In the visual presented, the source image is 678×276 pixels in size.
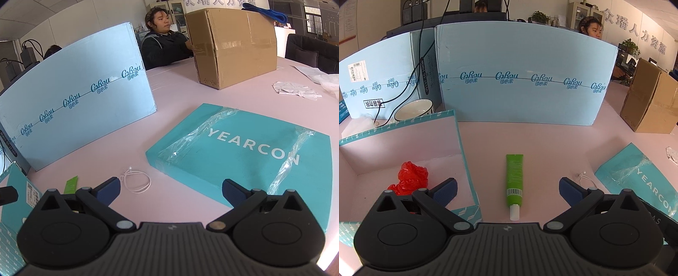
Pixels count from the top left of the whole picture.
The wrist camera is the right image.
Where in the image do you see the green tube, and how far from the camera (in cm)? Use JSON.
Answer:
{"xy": [514, 181], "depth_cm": 29.3}

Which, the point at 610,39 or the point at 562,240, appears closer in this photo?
the point at 562,240

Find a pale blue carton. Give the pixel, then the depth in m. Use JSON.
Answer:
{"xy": [521, 81], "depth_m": 0.364}

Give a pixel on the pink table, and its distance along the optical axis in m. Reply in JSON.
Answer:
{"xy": [550, 144], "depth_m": 0.393}

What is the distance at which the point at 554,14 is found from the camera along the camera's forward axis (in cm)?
261.3

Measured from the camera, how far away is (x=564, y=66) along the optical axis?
33.7cm

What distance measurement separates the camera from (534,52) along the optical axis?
0.317 metres

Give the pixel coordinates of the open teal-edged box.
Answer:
(464,153)

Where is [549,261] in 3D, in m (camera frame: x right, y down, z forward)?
(0.014, 0.039, 0.041)

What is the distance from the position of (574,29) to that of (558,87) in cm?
342.8

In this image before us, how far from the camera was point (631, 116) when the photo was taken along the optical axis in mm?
485

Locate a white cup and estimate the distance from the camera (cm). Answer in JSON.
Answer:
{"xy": [413, 109], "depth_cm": 37.4}

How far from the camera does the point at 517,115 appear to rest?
0.434 metres

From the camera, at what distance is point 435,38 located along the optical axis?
0.278 m

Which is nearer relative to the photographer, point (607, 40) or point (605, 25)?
point (605, 25)

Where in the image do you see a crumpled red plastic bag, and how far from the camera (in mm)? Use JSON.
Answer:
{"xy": [410, 178], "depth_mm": 223}

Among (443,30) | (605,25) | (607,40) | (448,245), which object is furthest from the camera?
(607,40)

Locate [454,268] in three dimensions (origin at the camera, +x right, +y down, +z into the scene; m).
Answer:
(-0.017, 0.040, 0.036)

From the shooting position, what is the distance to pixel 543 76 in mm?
357

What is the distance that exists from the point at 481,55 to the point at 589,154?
36.0 cm

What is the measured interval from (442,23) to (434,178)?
1.293 ft

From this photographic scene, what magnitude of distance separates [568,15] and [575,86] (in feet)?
11.832

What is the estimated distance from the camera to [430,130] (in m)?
0.280
